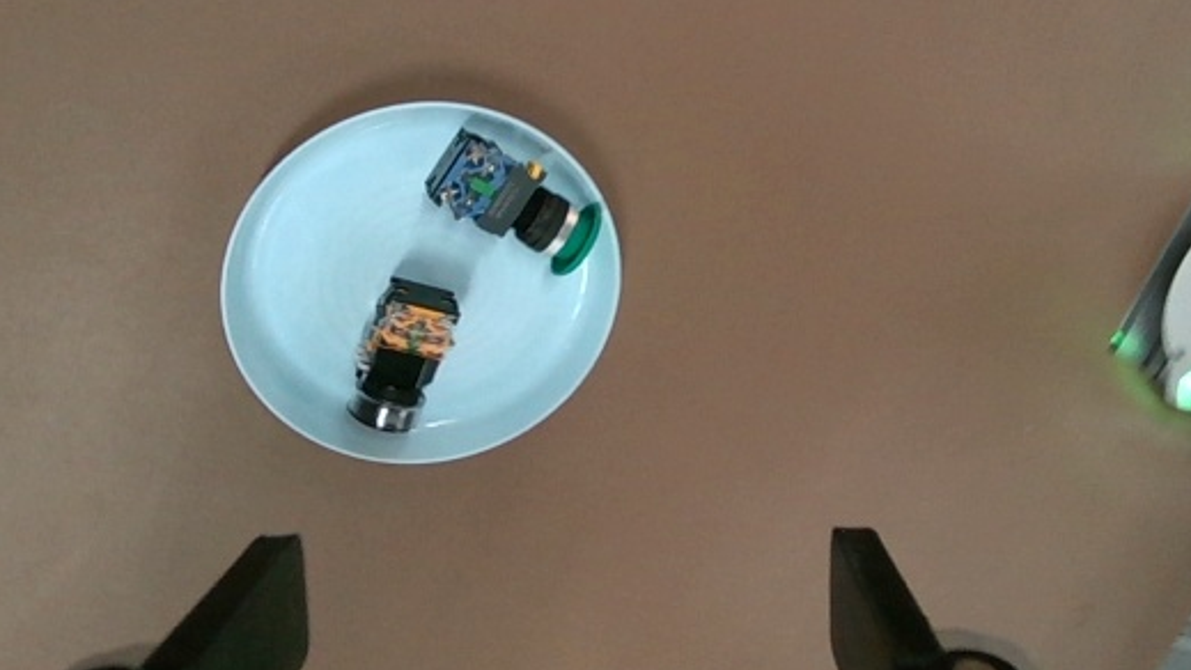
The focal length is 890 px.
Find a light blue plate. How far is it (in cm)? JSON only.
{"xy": [343, 219], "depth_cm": 41.4}
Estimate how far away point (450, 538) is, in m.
0.49
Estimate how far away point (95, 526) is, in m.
0.43
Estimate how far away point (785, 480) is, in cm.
54.8
